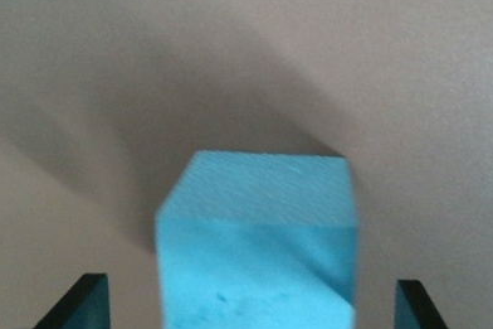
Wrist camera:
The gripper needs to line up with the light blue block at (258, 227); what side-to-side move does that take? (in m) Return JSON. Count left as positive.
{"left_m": -0.003}
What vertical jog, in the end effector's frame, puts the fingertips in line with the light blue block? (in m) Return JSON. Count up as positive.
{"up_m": 0.033}
